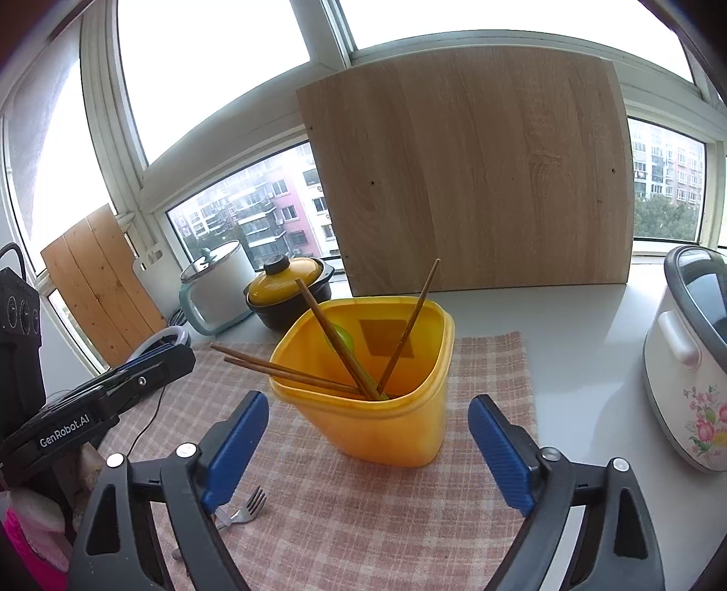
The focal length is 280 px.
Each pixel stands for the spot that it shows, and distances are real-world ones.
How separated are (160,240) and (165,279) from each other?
5.04 inches

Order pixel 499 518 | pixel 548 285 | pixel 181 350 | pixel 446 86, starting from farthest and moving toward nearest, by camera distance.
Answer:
pixel 548 285
pixel 446 86
pixel 499 518
pixel 181 350

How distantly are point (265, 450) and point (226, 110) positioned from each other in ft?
2.07

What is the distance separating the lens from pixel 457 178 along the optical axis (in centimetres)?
37.3

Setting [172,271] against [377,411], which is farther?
[172,271]

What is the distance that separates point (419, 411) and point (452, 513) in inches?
5.23

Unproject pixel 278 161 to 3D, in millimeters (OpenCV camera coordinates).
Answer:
(-197, -347, 538)

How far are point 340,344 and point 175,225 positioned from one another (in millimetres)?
807

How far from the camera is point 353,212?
0.45 meters

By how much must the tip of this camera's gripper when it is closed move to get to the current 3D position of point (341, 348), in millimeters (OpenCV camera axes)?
(-25, -7, 130)

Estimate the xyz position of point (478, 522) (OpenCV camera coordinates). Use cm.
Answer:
(10.2, 18.8, 18.8)

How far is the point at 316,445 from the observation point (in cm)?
30.6

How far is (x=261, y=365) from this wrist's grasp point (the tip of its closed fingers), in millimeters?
114

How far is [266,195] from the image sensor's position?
601 mm

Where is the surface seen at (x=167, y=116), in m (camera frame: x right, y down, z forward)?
(-0.528, -0.531, 0.453)

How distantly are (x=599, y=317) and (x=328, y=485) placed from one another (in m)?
0.45

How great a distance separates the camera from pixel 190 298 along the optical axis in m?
0.51

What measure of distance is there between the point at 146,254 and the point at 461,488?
3.091ft

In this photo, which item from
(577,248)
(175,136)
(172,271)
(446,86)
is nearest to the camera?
(446,86)

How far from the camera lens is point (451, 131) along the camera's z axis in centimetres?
33.5

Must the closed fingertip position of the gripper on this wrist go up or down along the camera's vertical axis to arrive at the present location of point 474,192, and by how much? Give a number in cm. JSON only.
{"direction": "up", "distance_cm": 22.7}

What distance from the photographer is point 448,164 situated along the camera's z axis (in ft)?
1.20

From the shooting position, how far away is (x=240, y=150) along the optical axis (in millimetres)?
461

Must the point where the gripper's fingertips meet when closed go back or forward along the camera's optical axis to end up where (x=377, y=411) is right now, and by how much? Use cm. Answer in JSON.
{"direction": "forward", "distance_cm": 3.6}

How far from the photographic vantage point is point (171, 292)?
73.5cm

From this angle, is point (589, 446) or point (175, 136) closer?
point (589, 446)

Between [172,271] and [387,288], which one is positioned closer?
[387,288]
